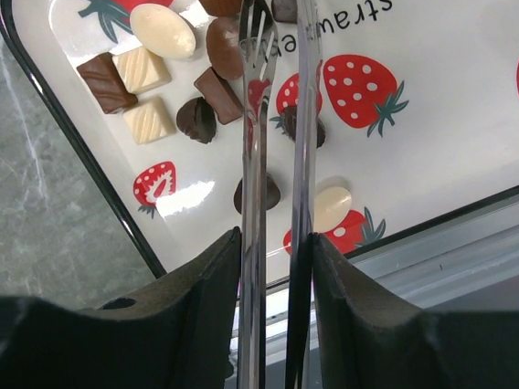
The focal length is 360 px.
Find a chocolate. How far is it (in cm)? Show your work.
Pixel: (98, 71)
Edge pixels: (92, 93), (120, 77)
Apparent size = √((120 − 92)² + (93 − 77)²) = 32 px
True size ≈ 2.0 cm
Distance = focal length × true size ÷ apparent size = 360 × 2.0 ÷ 32 = 22.5 cm
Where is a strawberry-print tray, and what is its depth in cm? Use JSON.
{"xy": [451, 107], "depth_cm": 25.7}
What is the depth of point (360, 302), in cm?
7.8
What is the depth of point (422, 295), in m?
0.32
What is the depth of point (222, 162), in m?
0.26
